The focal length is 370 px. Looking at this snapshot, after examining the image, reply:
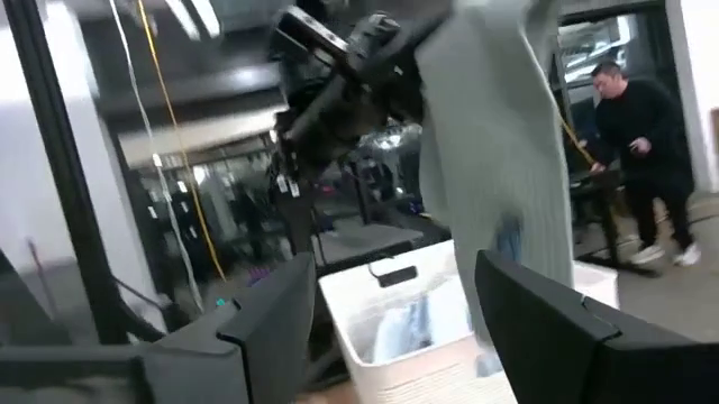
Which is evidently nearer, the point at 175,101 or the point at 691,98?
the point at 175,101

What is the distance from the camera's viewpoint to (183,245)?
3531 mm

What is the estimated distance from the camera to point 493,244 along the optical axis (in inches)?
9.39

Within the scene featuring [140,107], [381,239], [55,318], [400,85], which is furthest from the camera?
[140,107]

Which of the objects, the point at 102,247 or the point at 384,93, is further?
the point at 102,247

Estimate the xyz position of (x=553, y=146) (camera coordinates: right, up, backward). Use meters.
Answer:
(0.105, 0.032, -0.205)

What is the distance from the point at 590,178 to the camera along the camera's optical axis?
112.06 inches

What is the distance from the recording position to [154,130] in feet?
11.277

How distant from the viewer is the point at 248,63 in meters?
3.600

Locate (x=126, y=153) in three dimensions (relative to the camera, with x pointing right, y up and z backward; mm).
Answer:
(-2244, 474, -3380)

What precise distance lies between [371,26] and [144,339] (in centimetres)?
70.8

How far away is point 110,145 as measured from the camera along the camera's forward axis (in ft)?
10.915

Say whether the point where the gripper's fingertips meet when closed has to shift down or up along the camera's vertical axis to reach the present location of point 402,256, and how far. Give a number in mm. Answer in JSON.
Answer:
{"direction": "down", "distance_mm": 84}

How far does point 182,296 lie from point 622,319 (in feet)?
13.179

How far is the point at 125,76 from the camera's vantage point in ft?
10.934

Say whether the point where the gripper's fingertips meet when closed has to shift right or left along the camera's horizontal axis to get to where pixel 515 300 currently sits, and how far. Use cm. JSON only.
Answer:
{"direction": "right", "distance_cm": 2.3}

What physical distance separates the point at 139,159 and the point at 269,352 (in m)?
3.979

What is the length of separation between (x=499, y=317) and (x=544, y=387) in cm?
2.0

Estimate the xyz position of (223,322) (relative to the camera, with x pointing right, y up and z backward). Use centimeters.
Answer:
(-2.6, -2.1, -6.5)

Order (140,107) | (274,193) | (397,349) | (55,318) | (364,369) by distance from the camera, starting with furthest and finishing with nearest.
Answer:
(140,107) > (55,318) > (274,193) > (397,349) > (364,369)

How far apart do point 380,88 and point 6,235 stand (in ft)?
12.180

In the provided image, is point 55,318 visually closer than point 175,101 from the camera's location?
Yes

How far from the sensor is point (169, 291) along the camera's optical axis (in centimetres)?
348.8

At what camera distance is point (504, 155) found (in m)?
0.225

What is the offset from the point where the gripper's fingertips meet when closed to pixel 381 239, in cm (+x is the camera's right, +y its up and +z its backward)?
(4.2, -11.6, -127.7)

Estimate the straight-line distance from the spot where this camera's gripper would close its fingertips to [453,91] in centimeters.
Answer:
16.7
